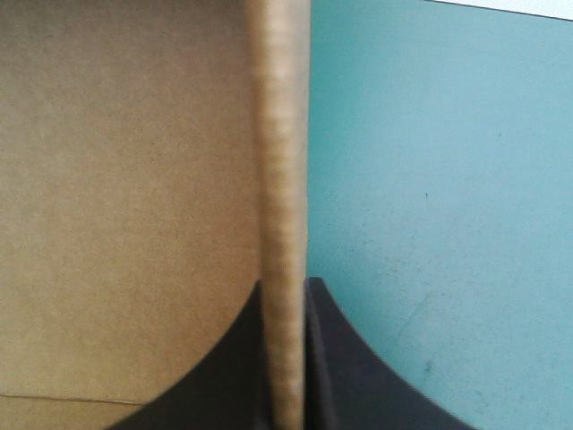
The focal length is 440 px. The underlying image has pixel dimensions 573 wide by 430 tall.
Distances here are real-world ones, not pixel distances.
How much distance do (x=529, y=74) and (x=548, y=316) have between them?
0.219 metres

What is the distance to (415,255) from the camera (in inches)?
14.98

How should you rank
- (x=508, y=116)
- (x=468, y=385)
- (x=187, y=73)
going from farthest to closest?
(x=508, y=116)
(x=468, y=385)
(x=187, y=73)

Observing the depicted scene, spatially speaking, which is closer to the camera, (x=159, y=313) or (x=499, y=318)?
(x=159, y=313)

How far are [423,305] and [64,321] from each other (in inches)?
11.17

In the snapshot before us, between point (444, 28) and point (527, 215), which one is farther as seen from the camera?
point (444, 28)

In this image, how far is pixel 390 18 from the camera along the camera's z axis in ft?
1.536

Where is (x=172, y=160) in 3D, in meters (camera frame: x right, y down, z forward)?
(-0.039, -0.012, 0.153)

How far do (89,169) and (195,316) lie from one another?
0.065m

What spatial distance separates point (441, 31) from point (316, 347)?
0.440 meters

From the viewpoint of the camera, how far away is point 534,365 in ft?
1.100

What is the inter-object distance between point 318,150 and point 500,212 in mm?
170

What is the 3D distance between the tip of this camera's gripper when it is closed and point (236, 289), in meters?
0.049

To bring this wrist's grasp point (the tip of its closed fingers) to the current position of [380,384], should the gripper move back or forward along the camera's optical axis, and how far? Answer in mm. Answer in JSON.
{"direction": "back", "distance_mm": 50}

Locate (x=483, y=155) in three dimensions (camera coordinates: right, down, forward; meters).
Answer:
(0.178, -0.035, 0.398)

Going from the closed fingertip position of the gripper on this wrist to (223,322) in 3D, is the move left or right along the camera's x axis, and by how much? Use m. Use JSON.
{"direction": "left", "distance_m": 0.025}

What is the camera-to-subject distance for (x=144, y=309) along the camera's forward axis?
0.164 meters

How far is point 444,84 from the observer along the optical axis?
430mm

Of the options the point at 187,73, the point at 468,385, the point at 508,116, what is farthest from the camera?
the point at 508,116

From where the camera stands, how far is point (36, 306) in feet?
0.544

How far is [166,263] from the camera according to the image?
0.161 meters

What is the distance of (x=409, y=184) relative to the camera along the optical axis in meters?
0.403

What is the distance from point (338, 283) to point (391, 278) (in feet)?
0.148

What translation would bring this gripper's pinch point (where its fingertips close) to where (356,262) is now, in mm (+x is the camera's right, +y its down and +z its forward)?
(61, 27, 267)

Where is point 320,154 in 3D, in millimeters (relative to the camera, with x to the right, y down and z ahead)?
(35, -39, 432)

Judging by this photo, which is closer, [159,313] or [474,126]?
[159,313]

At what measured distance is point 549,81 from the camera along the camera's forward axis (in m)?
0.409
